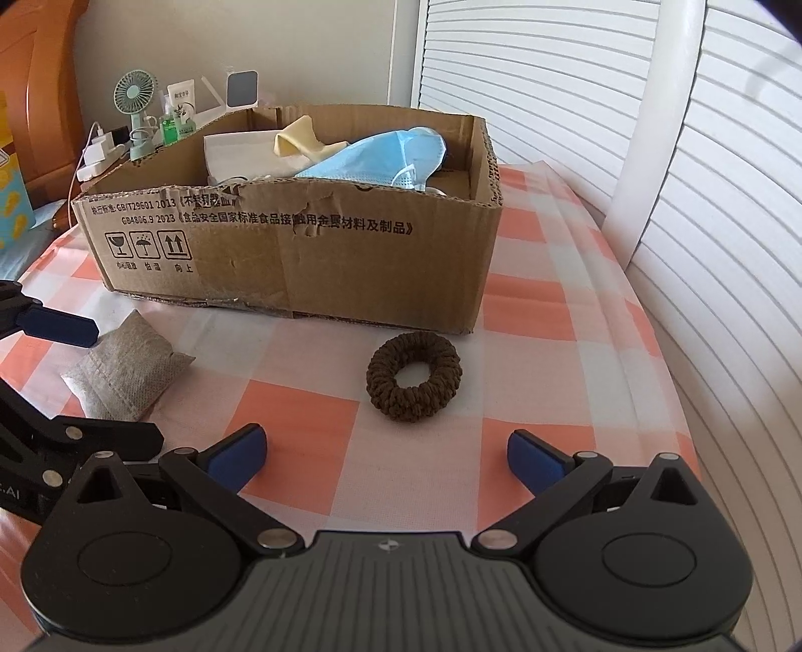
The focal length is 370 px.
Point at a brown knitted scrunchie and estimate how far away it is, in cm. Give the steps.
Position in the image: (402, 403)
Endpoints: (368, 393), (459, 359)
Size in pixels = √((459 - 368)² + (393 - 359)²) = 97 px
Physical size ≈ 4.4 cm
Depth = focal length × physical size / size in pixels = 370 × 4.4 / 97 = 16.8 cm
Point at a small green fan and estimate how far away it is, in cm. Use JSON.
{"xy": [135, 91], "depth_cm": 51.2}
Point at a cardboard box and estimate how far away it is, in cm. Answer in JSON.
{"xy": [344, 250], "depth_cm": 16.6}
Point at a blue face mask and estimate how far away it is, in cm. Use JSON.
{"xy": [391, 155], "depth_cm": 27.0}
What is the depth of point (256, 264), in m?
0.179
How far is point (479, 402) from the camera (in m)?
0.169
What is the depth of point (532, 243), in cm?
27.2
